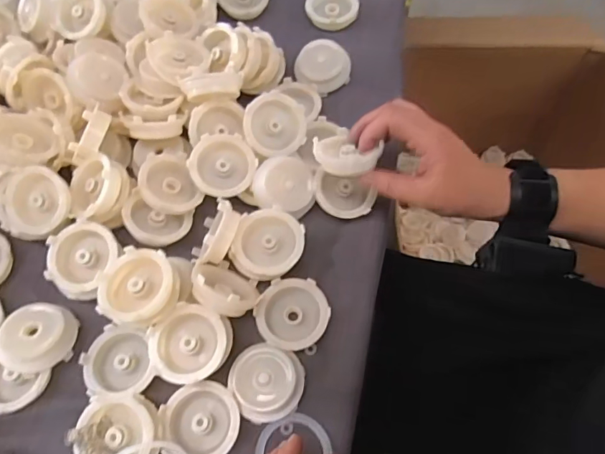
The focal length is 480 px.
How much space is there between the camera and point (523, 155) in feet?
3.801

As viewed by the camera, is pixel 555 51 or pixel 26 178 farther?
pixel 555 51

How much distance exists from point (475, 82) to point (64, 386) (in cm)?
92.2

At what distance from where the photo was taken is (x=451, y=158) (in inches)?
13.54

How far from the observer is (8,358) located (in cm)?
35.1

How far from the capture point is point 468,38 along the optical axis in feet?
2.945

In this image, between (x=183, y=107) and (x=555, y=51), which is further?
(x=555, y=51)

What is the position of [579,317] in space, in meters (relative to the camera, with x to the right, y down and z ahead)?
(0.251, 0.082, 0.423)

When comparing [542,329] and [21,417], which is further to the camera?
[542,329]

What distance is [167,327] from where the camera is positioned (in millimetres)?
355

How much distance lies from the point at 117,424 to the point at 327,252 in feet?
0.650

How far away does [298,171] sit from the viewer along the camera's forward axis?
417 millimetres

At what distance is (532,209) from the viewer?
0.361 metres

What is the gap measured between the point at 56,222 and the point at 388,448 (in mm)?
401

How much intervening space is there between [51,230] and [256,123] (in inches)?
7.30

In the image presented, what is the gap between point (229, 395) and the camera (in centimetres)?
33.8

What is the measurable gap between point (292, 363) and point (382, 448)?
24.1 cm

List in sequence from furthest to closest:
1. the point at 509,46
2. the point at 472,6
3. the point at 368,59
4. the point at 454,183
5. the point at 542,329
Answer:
the point at 472,6 > the point at 509,46 > the point at 368,59 > the point at 542,329 > the point at 454,183

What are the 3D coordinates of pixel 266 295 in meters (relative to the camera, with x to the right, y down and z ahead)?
(-0.028, 0.053, 0.371)

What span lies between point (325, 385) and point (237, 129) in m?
0.234

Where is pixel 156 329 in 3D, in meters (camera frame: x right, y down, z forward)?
(-0.105, 0.074, 0.348)

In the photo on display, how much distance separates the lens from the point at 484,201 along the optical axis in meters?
0.350

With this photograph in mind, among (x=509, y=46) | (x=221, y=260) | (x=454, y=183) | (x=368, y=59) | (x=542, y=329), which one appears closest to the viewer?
(x=454, y=183)
